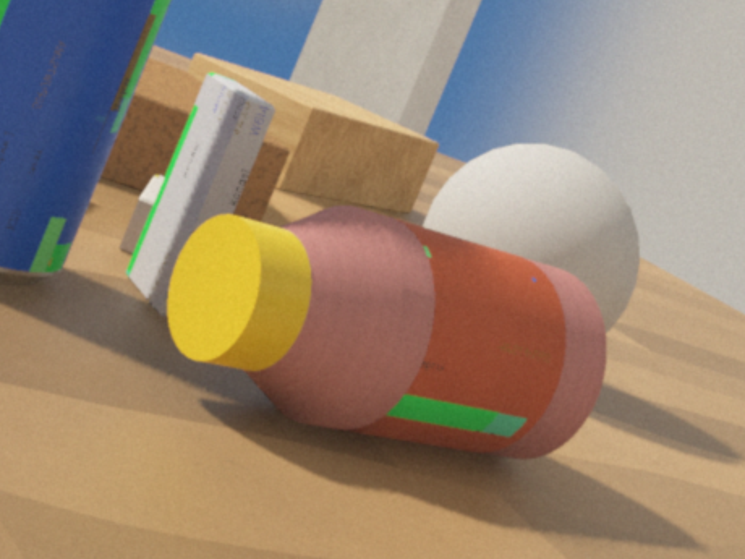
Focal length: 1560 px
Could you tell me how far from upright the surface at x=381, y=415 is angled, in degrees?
36
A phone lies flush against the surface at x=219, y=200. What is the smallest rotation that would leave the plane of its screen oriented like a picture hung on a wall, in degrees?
0
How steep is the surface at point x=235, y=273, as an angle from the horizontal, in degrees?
90
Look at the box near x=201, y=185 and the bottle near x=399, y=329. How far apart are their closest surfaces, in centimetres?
3.0
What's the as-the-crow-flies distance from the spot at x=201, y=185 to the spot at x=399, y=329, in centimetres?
8.4
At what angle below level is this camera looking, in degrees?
9
